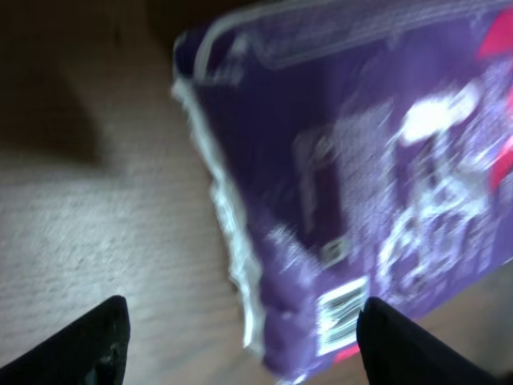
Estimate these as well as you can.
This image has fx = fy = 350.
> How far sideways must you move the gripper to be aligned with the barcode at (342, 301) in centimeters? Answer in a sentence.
The lateral move that lines the hand up with the barcode at (342, 301) is 3.5 cm to the right.
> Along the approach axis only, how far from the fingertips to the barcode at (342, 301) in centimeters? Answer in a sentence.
Measured along the approach axis, the fingertips are short of the barcode at (342, 301) by 1.7 cm.
